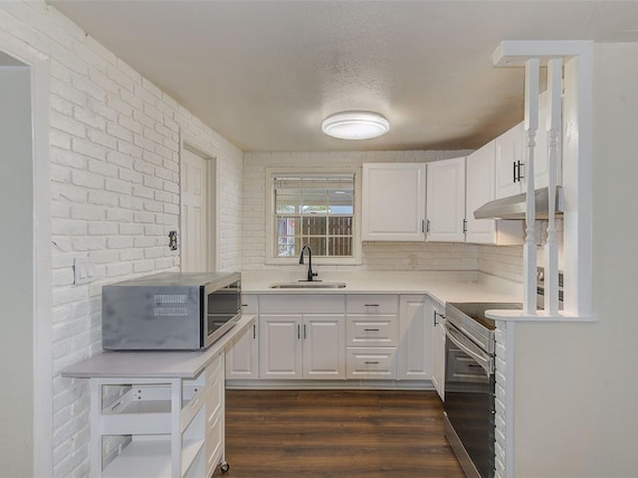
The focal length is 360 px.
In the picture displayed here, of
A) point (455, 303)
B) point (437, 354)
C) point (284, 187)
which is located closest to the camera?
point (455, 303)

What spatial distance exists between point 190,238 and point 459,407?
7.12 feet

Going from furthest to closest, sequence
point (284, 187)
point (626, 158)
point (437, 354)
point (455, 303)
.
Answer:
point (284, 187) → point (437, 354) → point (455, 303) → point (626, 158)

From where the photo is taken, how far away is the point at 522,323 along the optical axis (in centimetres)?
152

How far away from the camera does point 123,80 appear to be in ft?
5.96

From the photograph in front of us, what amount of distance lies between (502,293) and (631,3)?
2.22 meters

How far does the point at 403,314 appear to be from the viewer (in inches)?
121

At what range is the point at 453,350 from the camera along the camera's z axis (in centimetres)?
222

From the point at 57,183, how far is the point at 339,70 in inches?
53.5

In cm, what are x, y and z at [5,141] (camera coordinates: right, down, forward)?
(-110, -34, 131)

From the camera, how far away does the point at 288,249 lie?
153 inches

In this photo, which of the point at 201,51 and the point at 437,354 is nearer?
the point at 201,51

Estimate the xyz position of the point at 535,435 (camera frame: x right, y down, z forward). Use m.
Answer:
(0.95, 0.86, 1.53)

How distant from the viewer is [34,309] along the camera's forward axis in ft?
4.30

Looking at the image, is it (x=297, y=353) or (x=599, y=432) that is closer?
(x=599, y=432)

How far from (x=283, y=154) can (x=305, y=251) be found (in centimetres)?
105

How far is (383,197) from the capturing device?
134 inches

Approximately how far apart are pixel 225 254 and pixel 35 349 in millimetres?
2028

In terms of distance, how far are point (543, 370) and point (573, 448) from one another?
364mm

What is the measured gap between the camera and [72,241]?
1476mm

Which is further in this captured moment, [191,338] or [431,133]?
[431,133]

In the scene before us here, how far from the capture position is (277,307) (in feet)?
10.2

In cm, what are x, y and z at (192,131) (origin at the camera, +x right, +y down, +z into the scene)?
(-90, -77, 261)
